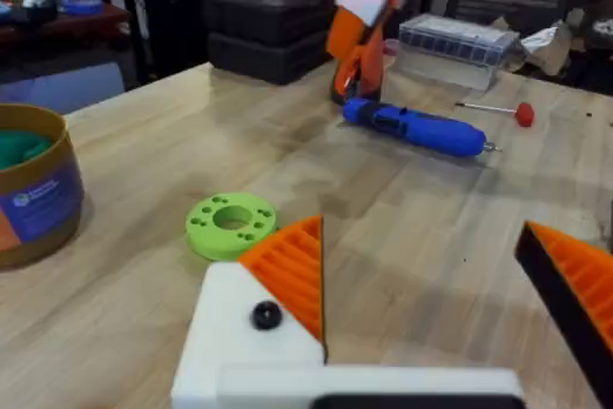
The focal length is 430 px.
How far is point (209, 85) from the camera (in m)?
0.727
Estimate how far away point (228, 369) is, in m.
0.102
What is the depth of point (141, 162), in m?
0.523
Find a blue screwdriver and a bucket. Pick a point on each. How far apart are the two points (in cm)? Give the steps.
Blue screwdriver: at (413, 126), depth ≈ 58.2 cm
Bucket: at (19, 206), depth ≈ 34.0 cm
Gap in the image plane ≈ 38.4 cm
Depth gap = 58.2 − 34.0 = 24.2 cm
Straight-line distance = √(gap in the image plane² + depth gap²) = √(38.4² + 24.2²) = 45.4 cm
